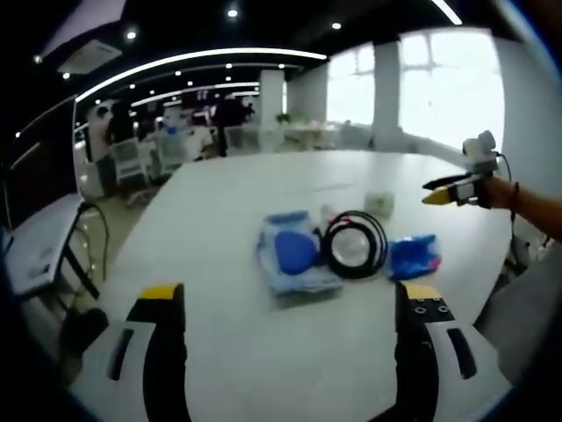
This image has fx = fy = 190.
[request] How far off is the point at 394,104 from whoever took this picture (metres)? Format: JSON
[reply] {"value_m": 2.283}
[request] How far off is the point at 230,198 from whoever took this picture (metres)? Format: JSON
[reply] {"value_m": 0.531}
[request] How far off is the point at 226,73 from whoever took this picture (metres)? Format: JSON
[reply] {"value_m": 4.611}
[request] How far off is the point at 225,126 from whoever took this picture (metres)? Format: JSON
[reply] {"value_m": 2.234}
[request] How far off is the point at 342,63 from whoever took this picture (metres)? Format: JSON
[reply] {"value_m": 3.210}
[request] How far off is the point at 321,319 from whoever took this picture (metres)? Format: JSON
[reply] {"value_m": 0.207}
